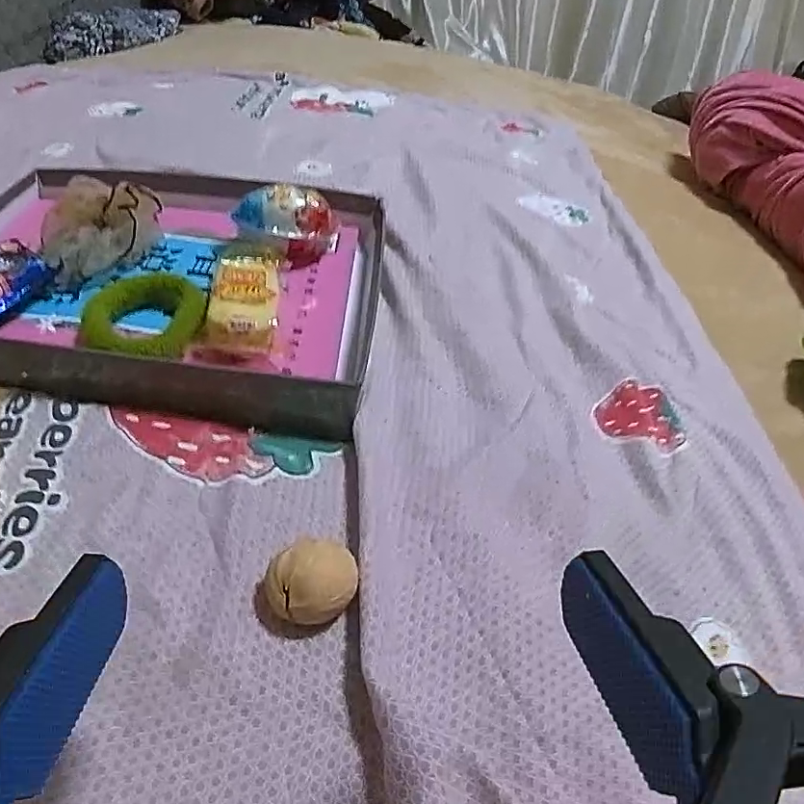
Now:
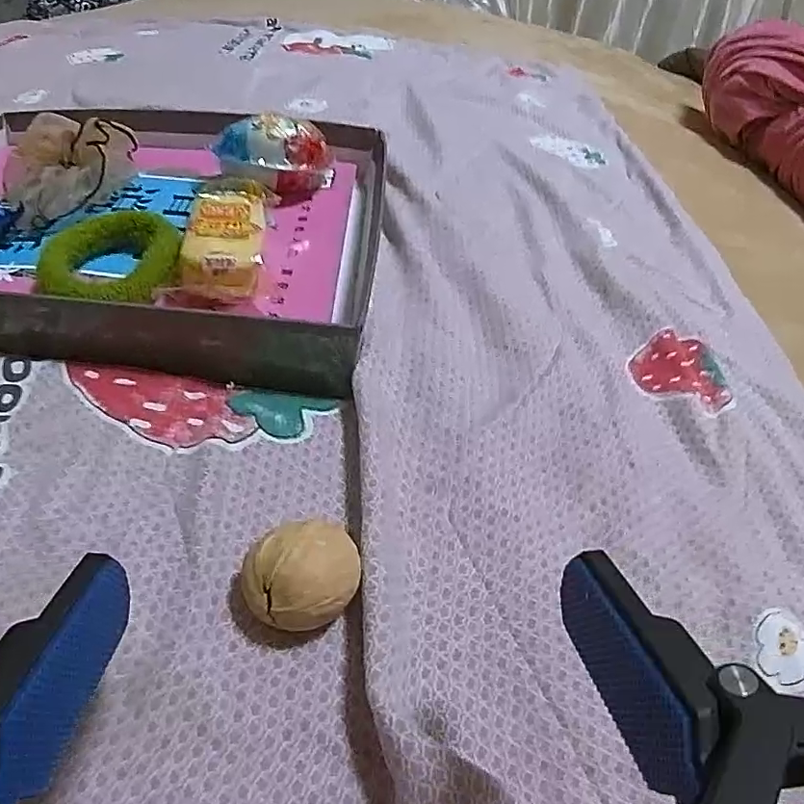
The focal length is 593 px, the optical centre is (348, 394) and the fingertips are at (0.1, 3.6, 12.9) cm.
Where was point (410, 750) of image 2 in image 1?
[394, 711]
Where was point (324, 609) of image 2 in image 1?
[331, 606]
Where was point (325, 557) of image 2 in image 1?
[330, 567]
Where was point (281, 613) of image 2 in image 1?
[297, 609]
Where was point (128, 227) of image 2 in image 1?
[159, 288]
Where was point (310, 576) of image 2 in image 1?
[319, 581]
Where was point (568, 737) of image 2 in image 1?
[523, 712]
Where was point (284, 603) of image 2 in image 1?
[299, 600]
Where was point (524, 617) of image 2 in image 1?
[488, 618]
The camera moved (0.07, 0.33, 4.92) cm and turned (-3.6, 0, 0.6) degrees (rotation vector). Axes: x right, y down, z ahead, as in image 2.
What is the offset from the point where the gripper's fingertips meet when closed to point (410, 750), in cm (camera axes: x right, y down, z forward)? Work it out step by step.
In image 1: (394, 711)
Lens distortion: large, but it mostly cancels out here
Without the rotation = (394, 711) rotated by (3.6, 0, -0.6) degrees = (396, 664)
Parallax in y = 664 - 750 = -86 px
Pixels from centre = 664 - 394 = 270 px
Depth = (focal length * move down - pixels from centre * move ahead) / parallax = (593 * 0.33 - 270 * 4.92) / (-86) = (195.69 - 1328.4) / (-86) = -1132.71 / (-86) = 13.2 cm
Right of the camera ≈ 1.6 cm
Down from the camera ≈ 9.2 cm
Offset = (right, down, depth) - fingertips = (1.6, 9.2, 13.2) - (0.1, 3.6, 12.9) = (1.5, 5.6, 0.3) cm
Would the fingertips close on that exact spot? no
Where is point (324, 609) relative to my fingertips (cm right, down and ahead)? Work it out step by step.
In image 1: (331, 606)
Lens distortion: small
Without the rotation = (331, 606) rotated by (3.6, 0, -0.6) degrees = (333, 565)
Parallax in y = 565 - 609 = -44 px
Pixels from centre = 565 - 394 = 171 px
Depth = (focal length * move down - pixels from centre * move ahead) / parallax = (593 * 0.33 - 171 * 4.92) / (-44) = (195.69 - 841.32) / (-44) = -645.63 / (-44) = 14.7 cm
Right of the camera ≈ -0.6 cm
Down from the camera ≈ 5.6 cm
Offset = (right, down, depth) - fingertips = (-0.6, 5.6, 14.7) - (0.1, 3.6, 12.9) = (-0.7, 2.0, 1.8) cm
Would the fingertips close on that exact spot? no
